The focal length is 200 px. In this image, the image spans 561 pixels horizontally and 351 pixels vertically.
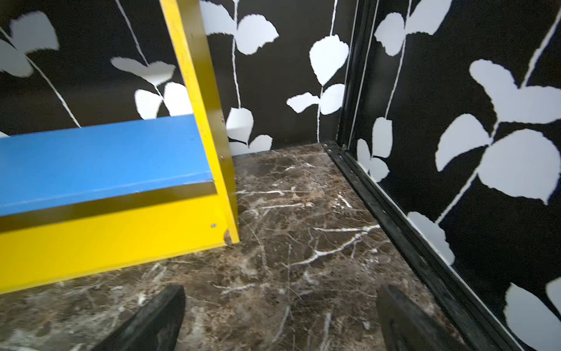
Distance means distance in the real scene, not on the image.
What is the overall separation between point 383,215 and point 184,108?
49.8cm

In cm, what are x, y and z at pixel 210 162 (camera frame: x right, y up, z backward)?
(-8.2, 2.1, -23.9)

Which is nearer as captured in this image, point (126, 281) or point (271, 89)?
point (126, 281)

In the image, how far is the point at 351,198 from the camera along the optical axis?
408mm

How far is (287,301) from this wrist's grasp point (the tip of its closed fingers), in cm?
20.2

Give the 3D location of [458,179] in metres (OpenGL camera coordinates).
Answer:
(0.287, 0.001, -0.311)

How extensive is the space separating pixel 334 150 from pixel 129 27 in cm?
52.7

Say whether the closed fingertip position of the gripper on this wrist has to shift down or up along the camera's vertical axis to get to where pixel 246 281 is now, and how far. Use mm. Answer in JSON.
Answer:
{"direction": "down", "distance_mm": 89}

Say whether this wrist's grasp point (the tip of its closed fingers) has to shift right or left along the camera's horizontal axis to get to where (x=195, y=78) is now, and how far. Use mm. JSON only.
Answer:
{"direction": "left", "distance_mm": 79}

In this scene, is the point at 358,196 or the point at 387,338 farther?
the point at 358,196

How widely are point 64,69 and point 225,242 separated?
0.456 metres

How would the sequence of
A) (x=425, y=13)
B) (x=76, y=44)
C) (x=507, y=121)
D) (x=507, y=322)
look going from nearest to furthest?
(x=507, y=121)
(x=507, y=322)
(x=425, y=13)
(x=76, y=44)

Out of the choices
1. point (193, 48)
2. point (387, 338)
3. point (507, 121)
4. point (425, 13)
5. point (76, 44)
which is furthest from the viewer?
point (76, 44)

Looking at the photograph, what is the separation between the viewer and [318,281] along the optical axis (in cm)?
28.6

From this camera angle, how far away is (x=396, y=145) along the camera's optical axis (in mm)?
425

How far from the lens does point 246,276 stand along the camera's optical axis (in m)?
0.296

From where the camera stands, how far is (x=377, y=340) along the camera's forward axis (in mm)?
233

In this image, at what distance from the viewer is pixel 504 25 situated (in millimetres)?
235

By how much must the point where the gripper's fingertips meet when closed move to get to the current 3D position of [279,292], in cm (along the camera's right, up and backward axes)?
(0.2, -9.6, -18.2)

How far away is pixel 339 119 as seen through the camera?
58.7 centimetres

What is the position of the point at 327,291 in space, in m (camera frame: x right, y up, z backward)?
(0.070, -0.145, -0.276)

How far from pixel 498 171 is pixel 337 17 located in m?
0.404

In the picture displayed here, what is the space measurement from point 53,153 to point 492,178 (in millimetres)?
639

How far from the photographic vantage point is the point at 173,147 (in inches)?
11.62

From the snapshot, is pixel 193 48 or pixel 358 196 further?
pixel 358 196

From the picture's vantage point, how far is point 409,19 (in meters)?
0.351

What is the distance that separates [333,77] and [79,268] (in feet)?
2.049
